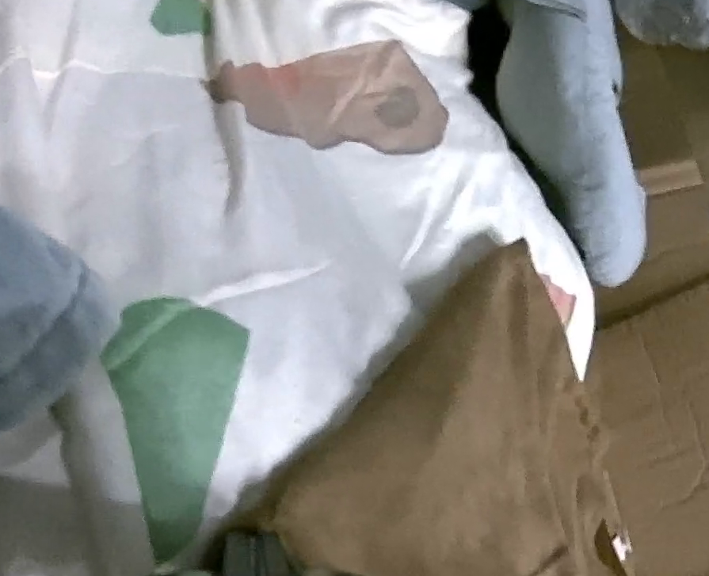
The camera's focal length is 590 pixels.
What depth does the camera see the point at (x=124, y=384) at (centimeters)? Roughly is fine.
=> 14 centimeters
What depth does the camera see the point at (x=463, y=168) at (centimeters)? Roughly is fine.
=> 33 centimeters
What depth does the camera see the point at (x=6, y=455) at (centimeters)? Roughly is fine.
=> 11 centimeters
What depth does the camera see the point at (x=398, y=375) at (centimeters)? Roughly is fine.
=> 24 centimeters
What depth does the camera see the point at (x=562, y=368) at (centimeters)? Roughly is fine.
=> 36 centimeters
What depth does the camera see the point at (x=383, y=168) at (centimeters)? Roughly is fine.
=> 30 centimeters
